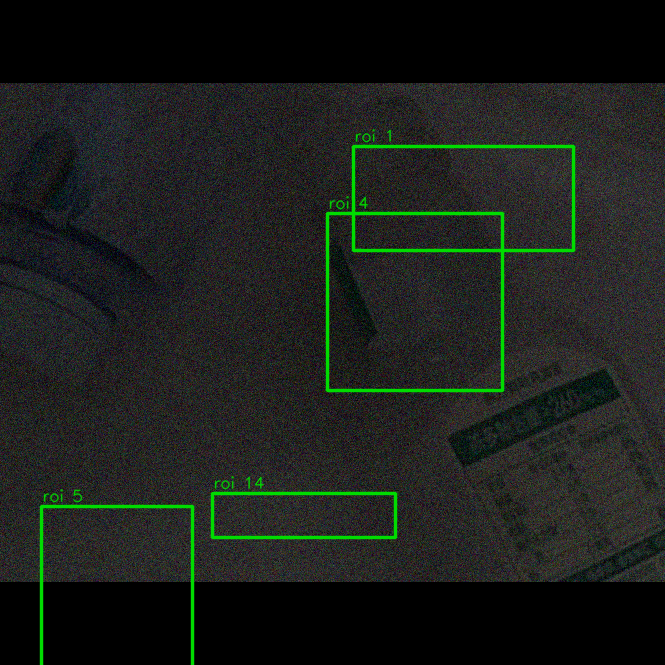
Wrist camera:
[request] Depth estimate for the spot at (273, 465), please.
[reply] About 23.4 centimetres
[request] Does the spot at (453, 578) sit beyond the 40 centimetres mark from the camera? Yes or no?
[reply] No
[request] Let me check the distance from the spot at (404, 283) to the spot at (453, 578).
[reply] About 7.2 centimetres
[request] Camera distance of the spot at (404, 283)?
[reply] About 21.0 centimetres
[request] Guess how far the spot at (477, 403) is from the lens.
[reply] About 18.4 centimetres
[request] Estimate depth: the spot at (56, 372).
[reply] About 19.9 centimetres
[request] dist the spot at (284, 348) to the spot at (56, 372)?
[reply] About 6.7 centimetres
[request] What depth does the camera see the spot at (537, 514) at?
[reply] About 17.8 centimetres
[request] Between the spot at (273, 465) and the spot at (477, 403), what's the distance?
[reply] About 7.1 centimetres
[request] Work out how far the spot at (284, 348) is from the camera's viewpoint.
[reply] About 24.4 centimetres
